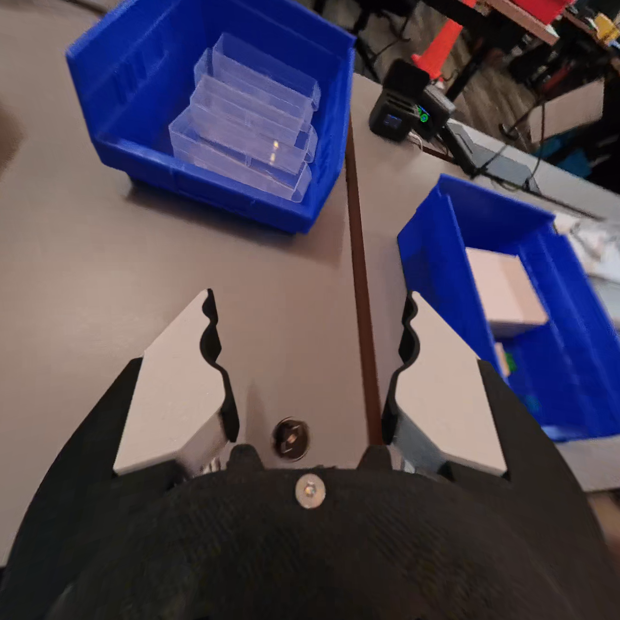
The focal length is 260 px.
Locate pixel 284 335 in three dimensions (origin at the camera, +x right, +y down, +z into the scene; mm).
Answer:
(-26, 26, 265)

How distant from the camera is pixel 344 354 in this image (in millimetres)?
280

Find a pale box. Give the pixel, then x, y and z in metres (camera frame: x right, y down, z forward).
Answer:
(503, 292), at (0.249, -0.023, 0.335)

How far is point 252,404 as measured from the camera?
0.750ft

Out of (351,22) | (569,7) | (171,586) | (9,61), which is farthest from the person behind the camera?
(569,7)

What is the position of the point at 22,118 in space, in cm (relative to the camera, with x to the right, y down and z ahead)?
(-28.6, -19.0, 25.9)

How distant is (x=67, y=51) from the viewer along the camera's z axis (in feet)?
0.593

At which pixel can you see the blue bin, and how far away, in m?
[110,87], 0.222 m

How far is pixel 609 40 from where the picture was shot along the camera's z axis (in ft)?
9.882

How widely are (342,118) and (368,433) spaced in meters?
0.322

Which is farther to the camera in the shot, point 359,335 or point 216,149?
point 216,149

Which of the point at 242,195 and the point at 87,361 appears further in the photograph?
the point at 242,195

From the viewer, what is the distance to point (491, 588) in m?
0.039

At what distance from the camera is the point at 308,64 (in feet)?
1.232

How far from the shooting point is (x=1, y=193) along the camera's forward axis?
8.93 inches

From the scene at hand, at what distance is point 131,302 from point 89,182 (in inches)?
5.40

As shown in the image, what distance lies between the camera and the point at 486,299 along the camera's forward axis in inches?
12.56

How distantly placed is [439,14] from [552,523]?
5.336m

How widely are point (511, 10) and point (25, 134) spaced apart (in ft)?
6.358

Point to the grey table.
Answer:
[100, 285]
